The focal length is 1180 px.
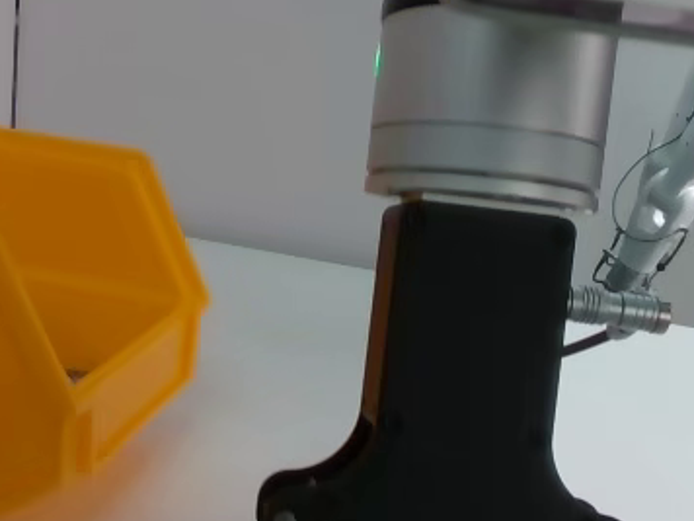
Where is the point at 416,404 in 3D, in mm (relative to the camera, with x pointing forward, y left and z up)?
(223, -13, -27)

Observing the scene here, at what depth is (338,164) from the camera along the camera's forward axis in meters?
0.834

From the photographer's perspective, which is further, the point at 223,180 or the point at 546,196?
the point at 223,180

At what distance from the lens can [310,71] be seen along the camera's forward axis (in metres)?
0.823

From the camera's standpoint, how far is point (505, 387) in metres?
0.224

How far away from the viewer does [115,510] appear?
1.451ft

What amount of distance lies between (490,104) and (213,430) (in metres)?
0.336

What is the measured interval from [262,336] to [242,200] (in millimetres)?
217

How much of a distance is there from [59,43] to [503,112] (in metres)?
0.698

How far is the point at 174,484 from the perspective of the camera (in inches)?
18.44

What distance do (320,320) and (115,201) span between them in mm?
223

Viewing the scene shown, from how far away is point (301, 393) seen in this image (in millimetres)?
582

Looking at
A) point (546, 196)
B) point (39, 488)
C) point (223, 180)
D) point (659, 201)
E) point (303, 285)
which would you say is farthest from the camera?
point (659, 201)

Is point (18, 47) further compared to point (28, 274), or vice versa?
point (18, 47)

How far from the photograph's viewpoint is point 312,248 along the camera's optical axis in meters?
0.848

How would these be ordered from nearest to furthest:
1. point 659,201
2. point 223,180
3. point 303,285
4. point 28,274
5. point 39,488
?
point 39,488 < point 28,274 < point 303,285 < point 223,180 < point 659,201

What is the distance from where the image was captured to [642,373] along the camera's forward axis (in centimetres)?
67.4

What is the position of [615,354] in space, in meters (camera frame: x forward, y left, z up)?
(0.703, -0.157, -0.055)

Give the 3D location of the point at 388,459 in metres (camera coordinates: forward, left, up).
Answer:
(0.224, -0.008, -0.038)

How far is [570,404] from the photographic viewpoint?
2.017 ft

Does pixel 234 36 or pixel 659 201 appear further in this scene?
pixel 659 201

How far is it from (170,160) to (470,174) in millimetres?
663

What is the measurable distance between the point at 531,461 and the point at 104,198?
31.2 centimetres
